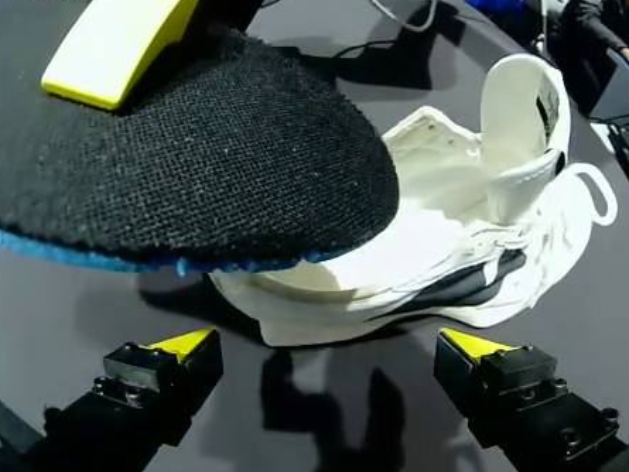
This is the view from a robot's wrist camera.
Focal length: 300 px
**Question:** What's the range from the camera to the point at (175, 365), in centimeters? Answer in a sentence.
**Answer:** The point at (175, 365) lies at roughly 7.1 centimeters from the camera.

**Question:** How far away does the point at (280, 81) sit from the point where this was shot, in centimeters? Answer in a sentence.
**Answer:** The camera sees the point at (280, 81) at a depth of 7.4 centimeters.

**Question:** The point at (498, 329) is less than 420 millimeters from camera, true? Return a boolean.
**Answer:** True

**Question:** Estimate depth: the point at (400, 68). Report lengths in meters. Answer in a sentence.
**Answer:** The camera is separated from the point at (400, 68) by 0.338 meters.

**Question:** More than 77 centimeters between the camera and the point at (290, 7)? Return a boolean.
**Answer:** False

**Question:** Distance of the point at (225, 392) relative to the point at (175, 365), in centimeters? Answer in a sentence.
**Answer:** The straight-line distance between the point at (175, 365) and the point at (225, 392) is 14.3 centimeters.

